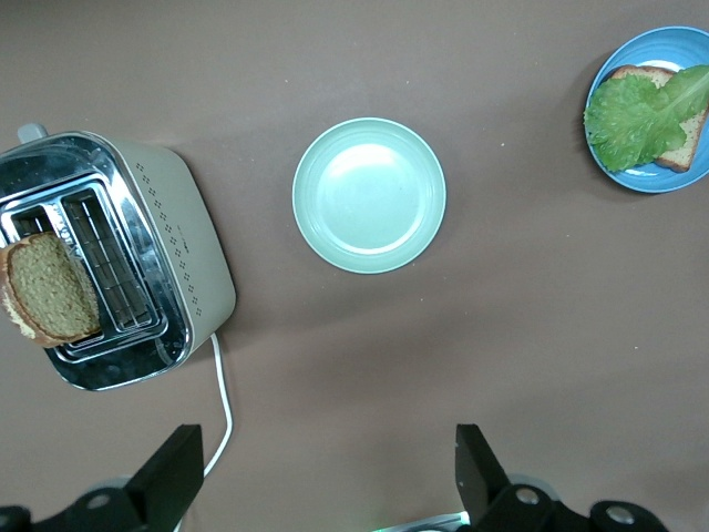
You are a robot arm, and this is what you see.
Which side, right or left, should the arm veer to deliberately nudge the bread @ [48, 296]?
left

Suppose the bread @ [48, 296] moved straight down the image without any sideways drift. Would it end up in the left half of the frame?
yes

